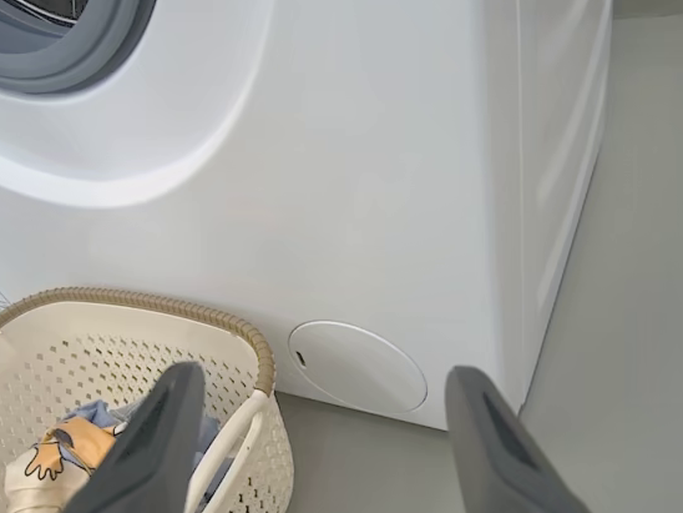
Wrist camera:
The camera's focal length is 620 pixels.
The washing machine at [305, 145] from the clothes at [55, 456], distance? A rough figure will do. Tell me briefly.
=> Best guess: 260 mm.
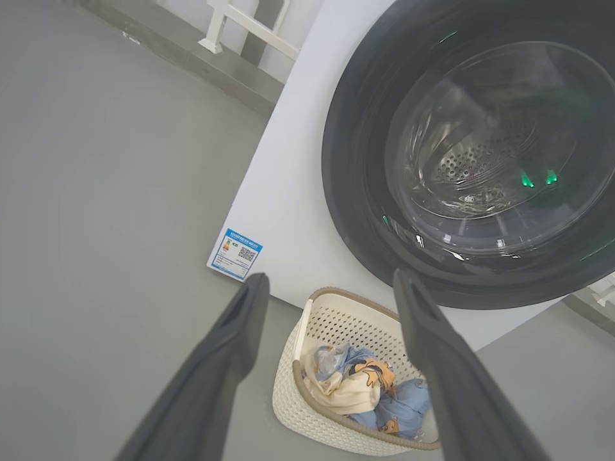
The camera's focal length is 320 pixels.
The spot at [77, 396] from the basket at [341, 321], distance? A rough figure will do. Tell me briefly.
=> Best guess: 395 mm.
